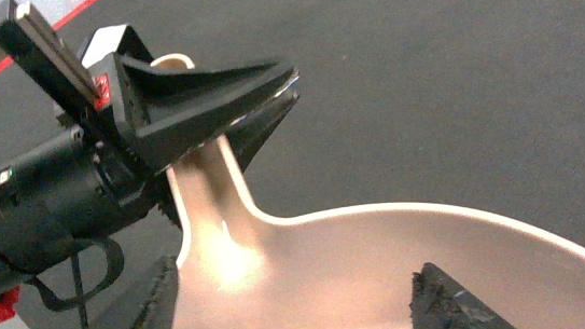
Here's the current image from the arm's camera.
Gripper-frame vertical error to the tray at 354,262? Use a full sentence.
The up/down move of the end effector in its own frame that lines it up with the tray at 354,262 is 4.7 cm down.
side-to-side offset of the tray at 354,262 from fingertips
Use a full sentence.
For the fingers to line up with the tray at 354,262, the hand should shift 2.9 cm to the right.
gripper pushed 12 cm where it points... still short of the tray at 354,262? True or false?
False
